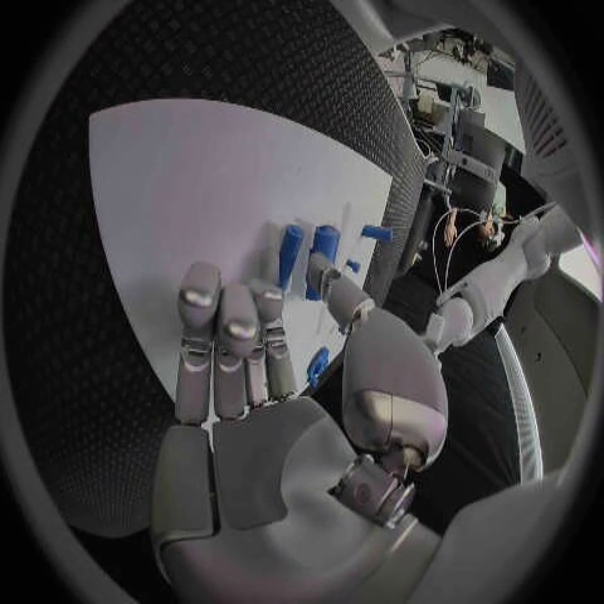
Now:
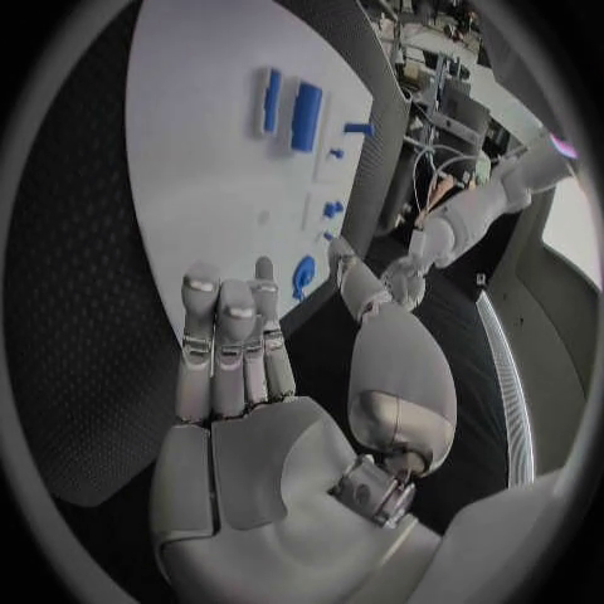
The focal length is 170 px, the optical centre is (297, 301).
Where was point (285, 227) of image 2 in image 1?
[300, 341]
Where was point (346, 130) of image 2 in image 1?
[363, 233]
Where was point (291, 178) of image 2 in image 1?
[306, 304]
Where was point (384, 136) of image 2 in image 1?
[402, 204]
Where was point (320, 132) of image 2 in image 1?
[336, 250]
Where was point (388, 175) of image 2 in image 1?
[405, 234]
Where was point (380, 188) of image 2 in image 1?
[397, 249]
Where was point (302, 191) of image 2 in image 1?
[317, 308]
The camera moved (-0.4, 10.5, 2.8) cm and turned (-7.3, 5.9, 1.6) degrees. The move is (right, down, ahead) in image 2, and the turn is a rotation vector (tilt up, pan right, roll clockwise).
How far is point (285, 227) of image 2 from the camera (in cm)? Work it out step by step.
Match in image 1: (300, 341)
Lens distortion: too large to triangulate
Depth ≈ 24.1 cm
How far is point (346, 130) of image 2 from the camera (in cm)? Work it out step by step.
Match in image 1: (363, 233)
Lens distortion: too large to triangulate
Depth ≈ 22.0 cm
